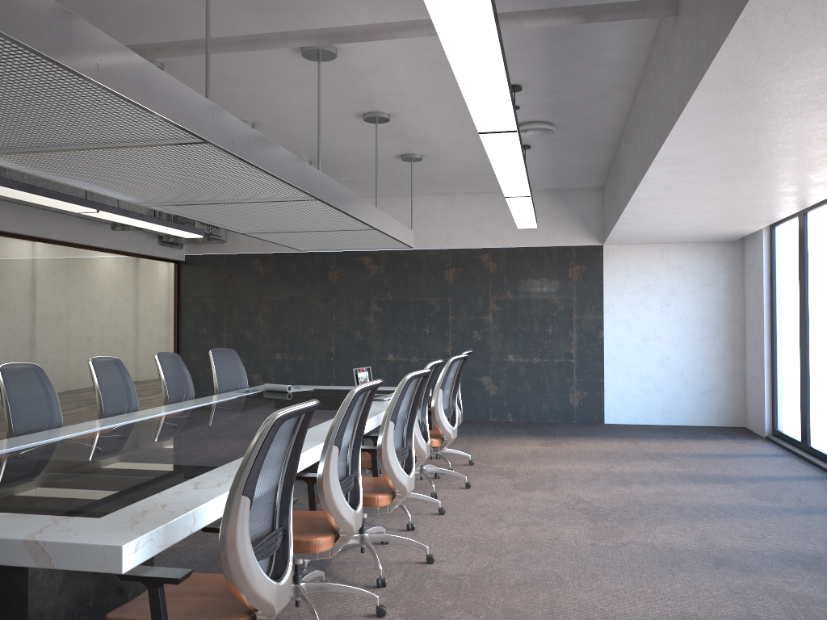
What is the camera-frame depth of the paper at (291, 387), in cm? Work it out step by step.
Edge pixels: (263, 387), (312, 390)
Real size across the view ≈ 50.6 cm
Size in the image = sqrt((312 - 263)^2 + (390 - 387)^2) = 49 px
Focal length ≈ 720 px
Depth = focal length * real size / size in the image = 720 * 50.6 / 49 = 743.5 cm
